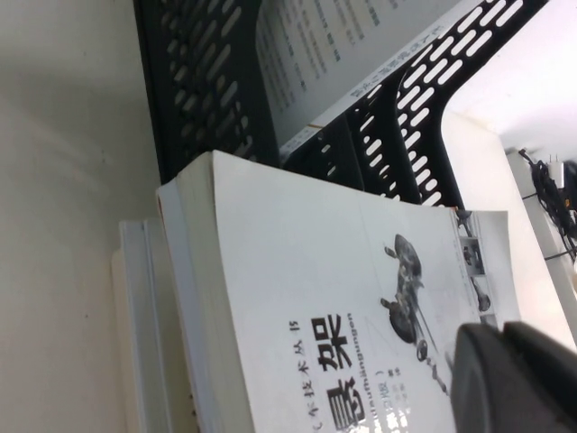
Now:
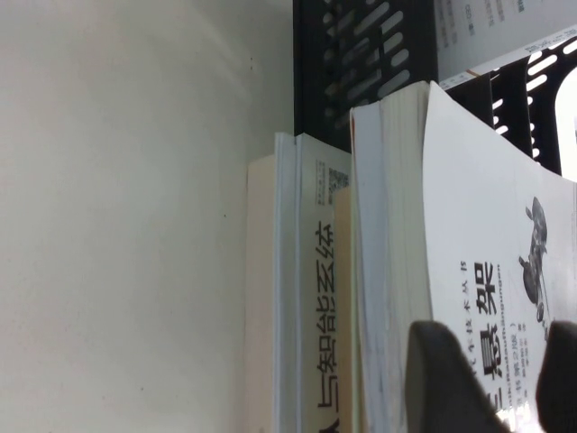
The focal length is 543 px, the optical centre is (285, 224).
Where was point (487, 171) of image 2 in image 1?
[317, 223]
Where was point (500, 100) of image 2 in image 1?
[378, 141]
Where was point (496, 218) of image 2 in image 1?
[339, 267]
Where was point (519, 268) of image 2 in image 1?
[383, 310]
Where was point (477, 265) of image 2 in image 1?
[316, 321]
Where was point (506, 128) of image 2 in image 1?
[388, 167]
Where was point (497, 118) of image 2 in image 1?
[380, 158]
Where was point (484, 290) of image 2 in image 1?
[330, 345]
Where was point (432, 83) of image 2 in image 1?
[214, 152]
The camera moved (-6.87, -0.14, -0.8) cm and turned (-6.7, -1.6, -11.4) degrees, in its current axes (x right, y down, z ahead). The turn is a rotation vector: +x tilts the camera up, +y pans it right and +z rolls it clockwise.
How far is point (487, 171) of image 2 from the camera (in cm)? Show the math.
In image 1: (317, 223)
Lens distortion: small
Without the rotation = (317, 223) rotated by (6.7, 1.6, 11.4) degrees = (338, 167)
Disparity in x = 338 - 487 = -149 px
Pixels from centre = 338 - 285 = 53 px
Depth = (focal length × move right - pixels from centre × move ahead) / disparity = (543 × (-6.87) - 53 × (-0.8)) / (-149) = (-3730.41 - (-42.4)) / (-149) = -3688.01 / (-149) = 24.8 cm
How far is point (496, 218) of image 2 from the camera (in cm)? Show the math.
In image 1: (339, 267)
Lens distortion: small
Without the rotation = (339, 267) rotated by (6.7, 1.6, 11.4) degrees = (351, 215)
Disparity in x = 351 - 496 = -145 px
Pixels from centre = 351 - 285 = 66 px
Depth = (focal length × move right - pixels from centre × move ahead) / disparity = (543 × (-6.87) - 66 × (-0.8)) / (-145) = (-3730.41 - (-52.8)) / (-145) = -3677.61 / (-145) = 25.4 cm
